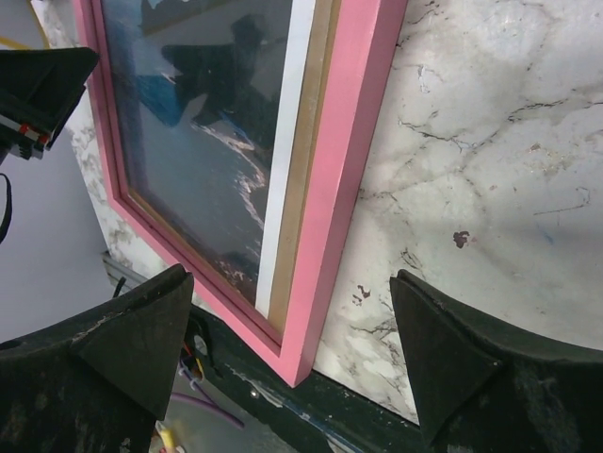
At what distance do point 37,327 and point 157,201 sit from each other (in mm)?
458

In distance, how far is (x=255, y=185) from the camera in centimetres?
27.6

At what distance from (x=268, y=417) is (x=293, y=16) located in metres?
0.389

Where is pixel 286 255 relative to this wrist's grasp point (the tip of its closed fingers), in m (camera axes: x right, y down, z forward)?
(-0.007, 0.000, 0.127)

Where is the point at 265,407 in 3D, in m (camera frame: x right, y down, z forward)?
(-0.043, 0.197, 0.406)

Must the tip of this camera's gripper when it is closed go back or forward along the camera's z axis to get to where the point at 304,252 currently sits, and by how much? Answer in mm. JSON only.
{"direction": "forward", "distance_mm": 84}

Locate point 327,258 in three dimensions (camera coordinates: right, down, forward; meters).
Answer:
(0.014, 0.018, 0.228)

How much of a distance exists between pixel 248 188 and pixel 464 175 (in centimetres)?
16.4

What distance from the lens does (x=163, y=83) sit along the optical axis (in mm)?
318

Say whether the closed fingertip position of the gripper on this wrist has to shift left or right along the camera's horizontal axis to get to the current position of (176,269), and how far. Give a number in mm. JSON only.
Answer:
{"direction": "left", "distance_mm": 43}

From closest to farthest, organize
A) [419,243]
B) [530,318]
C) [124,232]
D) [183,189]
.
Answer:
[530,318] → [419,243] → [183,189] → [124,232]

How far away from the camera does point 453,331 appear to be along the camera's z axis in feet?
0.276

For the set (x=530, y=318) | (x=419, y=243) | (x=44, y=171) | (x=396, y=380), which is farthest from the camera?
(x=44, y=171)

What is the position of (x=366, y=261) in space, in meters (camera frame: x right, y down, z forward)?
(0.038, 0.020, 0.229)

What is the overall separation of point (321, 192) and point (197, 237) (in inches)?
8.36

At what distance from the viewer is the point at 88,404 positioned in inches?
3.10

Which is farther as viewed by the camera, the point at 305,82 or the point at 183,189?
the point at 183,189

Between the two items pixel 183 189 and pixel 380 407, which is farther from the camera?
pixel 183 189

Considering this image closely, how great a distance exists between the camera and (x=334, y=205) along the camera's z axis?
20.2cm

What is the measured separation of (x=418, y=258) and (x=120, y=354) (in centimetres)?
15.3

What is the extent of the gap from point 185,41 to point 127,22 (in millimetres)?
93

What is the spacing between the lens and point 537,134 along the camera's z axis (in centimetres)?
14.1

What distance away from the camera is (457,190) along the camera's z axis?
0.562ft

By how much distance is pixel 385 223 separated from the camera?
0.680ft

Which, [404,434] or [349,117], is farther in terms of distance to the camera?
[404,434]

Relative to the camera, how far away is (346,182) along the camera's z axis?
19.8 centimetres

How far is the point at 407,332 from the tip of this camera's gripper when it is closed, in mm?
50
